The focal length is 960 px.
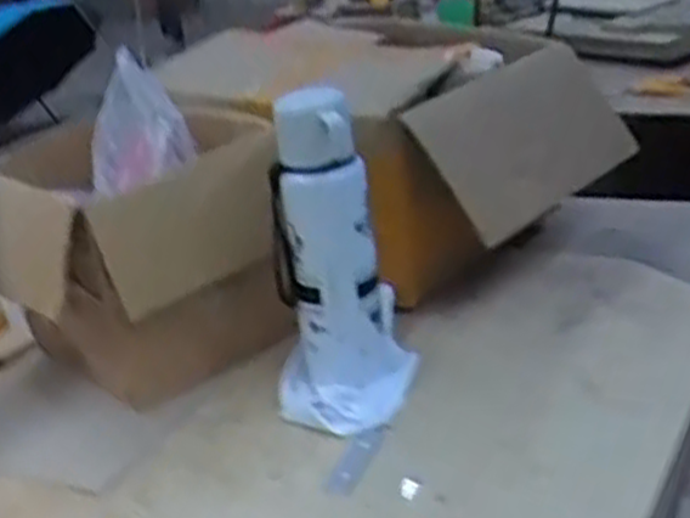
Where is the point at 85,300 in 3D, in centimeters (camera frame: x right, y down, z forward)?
(-22.2, 3.6, 80.8)

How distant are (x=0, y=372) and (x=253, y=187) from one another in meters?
0.370

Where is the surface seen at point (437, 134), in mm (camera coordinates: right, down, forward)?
(100, -135, 1041)

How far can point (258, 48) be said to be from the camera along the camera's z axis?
1.084m

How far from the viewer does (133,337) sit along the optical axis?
805mm

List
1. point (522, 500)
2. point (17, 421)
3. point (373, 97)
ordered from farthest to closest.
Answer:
point (373, 97)
point (17, 421)
point (522, 500)

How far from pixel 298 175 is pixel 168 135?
15.0cm

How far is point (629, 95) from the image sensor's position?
1681mm

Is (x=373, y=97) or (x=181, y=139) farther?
(x=373, y=97)

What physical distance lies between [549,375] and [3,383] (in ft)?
1.698

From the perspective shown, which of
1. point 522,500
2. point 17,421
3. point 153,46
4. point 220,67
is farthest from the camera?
point 153,46

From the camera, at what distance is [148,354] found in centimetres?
81.5

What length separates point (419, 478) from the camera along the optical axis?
70.2 centimetres

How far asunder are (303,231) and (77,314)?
21.8cm

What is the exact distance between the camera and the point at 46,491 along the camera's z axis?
0.742 meters

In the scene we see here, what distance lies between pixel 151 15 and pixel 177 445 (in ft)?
3.312

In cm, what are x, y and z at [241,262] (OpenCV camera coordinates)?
(-8.8, 0.3, 80.8)

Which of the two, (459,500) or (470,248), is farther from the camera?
(470,248)

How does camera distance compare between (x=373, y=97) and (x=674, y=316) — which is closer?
(x=674, y=316)

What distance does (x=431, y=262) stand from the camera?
0.869 meters

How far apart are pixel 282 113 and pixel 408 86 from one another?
18.9cm

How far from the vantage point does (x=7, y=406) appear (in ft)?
2.837

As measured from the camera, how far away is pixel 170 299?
822 millimetres
